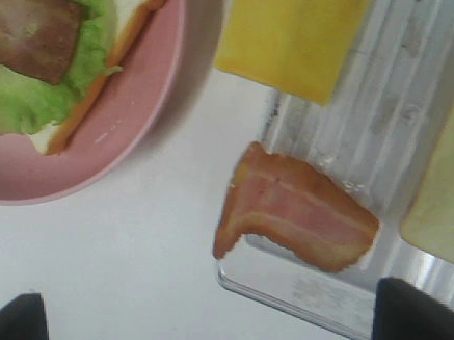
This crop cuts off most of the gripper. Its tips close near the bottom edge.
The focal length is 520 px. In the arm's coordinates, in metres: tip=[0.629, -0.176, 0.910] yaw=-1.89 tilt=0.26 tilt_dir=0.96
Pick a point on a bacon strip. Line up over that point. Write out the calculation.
Bacon strip: pixel (281, 201)
Going straight down, the gripper lands at: (261, 188)
Error right in the image ≈ 0.007 m
Error up in the image ≈ -0.015 m
Image right, in the arm's axes = (cos(yaw), sin(yaw)) = (cos(-1.89), sin(-1.89)) = (-0.314, -0.949)
Image up, in the arm's axes = (-sin(yaw), cos(yaw)) = (0.949, -0.314)
Move = error right * image right + error up * image up = 0.007 * (-0.314, -0.949) + (-0.015) * (0.949, -0.314) = (-0.016, -0.002) m
Goal = tip + move = (0.629, -0.176) + (-0.016, -0.002) = (0.613, -0.178) m
Distance to move = sqrt((-0.016)^2 + (-0.002)^2) = 0.016 m
Already lined up (within 0.02 m)? 0.016 < 0.02, so yes
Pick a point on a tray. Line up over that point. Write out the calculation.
Tray: pixel (371, 139)
Going straight down, the gripper lands at: (261, 188)
Error right in the image ≈ 0.048 m
Error up in the image ≈ 0.014 m
Image right, in the arm's axes = (cos(yaw), sin(yaw)) = (cos(-1.89), sin(-1.89)) = (-0.314, -0.949)
Image up, in the arm's axes = (-sin(yaw), cos(yaw)) = (0.949, -0.314)
Move = error right * image right + error up * image up = 0.048 * (-0.314, -0.949) + 0.014 * (0.949, -0.314) = (-0.002, -0.050) m
Goal = tip + move = (0.629, -0.176) + (-0.002, -0.050) = (0.627, -0.226) m
Distance to move = sqrt((-0.002)^2 + (-0.050)^2) = 0.050 m
Already lined up (within 0.02 m)? 0.050 >= 0.02, so no
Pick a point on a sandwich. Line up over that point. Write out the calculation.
Sandwich: pixel (18, 66)
Going straight down, the gripper lands at: (261, 188)
Error right in the image ≈ -0.127 m
Error up in the image ≈ 0.046 m
Image right, in the arm's axes = (cos(yaw), sin(yaw)) = (cos(-1.89), sin(-1.89)) = (-0.314, -0.949)
Image up, in the arm's axes = (-sin(yaw), cos(yaw)) = (0.949, -0.314)
Move = error right * image right + error up * image up = -0.127 * (-0.314, -0.949) + 0.046 * (0.949, -0.314) = (0.084, 0.106) m
Goal = tip + move = (0.629, -0.176) + (0.084, 0.106) = (0.713, -0.070) m
Distance to move = sqrt(0.084^2 + 0.106^2) = 0.135 m
Already lined up (within 0.02 m)? 0.135 >= 0.02, so no
